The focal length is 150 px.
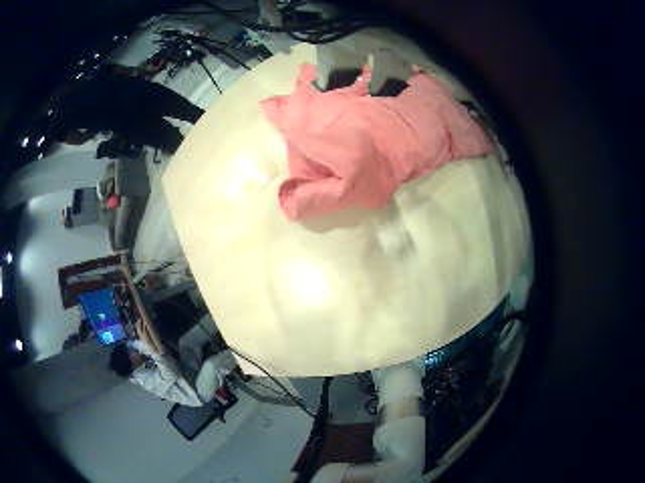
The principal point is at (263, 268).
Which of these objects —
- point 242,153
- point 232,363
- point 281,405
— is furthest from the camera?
point 281,405

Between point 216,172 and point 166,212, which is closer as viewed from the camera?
point 216,172

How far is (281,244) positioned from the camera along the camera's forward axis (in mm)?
274

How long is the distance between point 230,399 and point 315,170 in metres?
1.745

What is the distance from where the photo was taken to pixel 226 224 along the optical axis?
0.331m

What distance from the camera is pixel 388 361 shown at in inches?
8.13

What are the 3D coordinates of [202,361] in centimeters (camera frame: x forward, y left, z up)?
(114.6, 54.3, -83.2)

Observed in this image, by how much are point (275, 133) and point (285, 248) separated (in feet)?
0.740

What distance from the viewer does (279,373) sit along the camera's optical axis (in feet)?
1.160

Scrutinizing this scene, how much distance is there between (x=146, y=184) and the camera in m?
1.982

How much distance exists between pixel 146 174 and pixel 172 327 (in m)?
2.706

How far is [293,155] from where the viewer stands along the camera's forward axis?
0.202 metres

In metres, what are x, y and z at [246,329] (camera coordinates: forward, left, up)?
(0.372, 0.044, -0.159)

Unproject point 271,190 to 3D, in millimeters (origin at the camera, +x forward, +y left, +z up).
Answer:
(259, -13, 144)

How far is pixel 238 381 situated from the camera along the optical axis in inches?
65.42

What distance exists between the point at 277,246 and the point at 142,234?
11.338 ft

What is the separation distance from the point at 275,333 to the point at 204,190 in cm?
39.3

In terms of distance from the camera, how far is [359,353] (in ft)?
0.773

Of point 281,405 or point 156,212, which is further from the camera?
point 156,212

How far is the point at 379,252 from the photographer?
0.632 feet

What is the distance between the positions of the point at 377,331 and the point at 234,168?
427 millimetres

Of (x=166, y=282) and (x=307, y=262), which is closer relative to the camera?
(x=307, y=262)

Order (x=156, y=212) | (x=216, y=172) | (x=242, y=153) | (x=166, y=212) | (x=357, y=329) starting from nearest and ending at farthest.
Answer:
(x=357, y=329)
(x=242, y=153)
(x=216, y=172)
(x=166, y=212)
(x=156, y=212)
